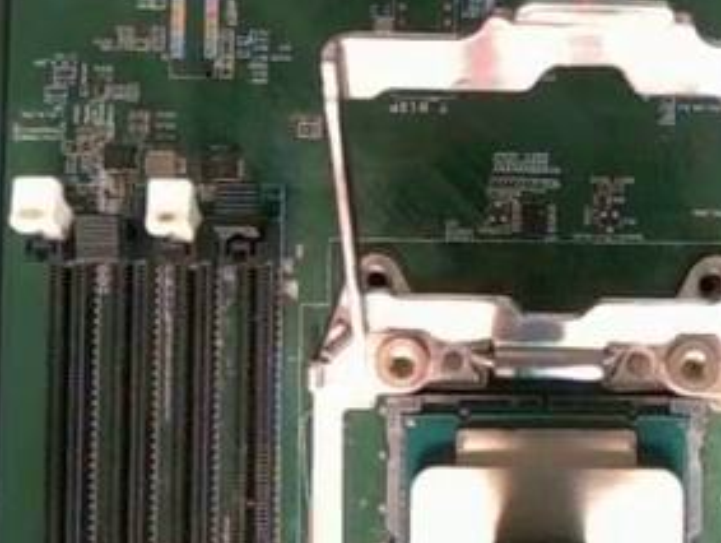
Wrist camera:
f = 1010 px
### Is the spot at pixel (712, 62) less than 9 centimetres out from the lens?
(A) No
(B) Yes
A

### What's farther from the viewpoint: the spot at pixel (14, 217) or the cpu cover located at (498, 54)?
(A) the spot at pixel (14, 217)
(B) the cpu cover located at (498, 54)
A

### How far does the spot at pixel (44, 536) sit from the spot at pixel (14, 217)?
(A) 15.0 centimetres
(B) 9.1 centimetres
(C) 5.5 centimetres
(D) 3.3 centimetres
C

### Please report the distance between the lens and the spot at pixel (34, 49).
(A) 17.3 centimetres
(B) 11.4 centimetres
A

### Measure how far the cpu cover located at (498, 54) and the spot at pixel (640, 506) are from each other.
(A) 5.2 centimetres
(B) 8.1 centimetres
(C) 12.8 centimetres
B

